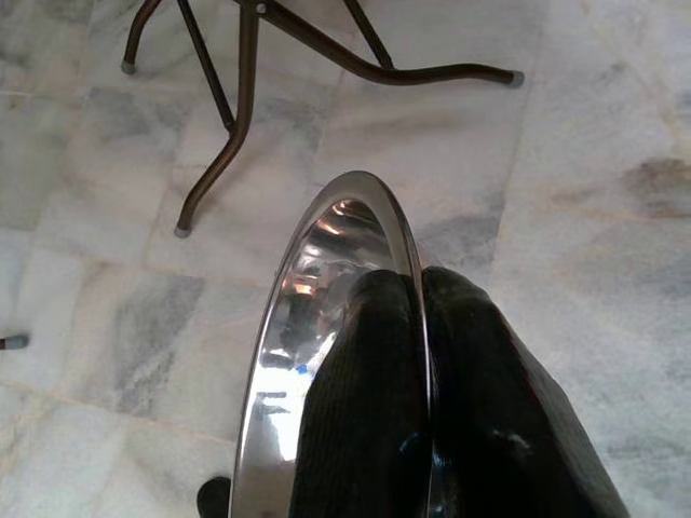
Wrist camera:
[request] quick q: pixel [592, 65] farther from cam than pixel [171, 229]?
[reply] No.
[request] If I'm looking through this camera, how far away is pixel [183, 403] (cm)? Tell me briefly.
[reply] About 72.5 centimeters.
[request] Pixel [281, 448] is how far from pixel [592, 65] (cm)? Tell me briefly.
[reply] Approximately 76.6 centimeters.
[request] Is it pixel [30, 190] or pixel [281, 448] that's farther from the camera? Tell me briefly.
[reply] I think pixel [30, 190].
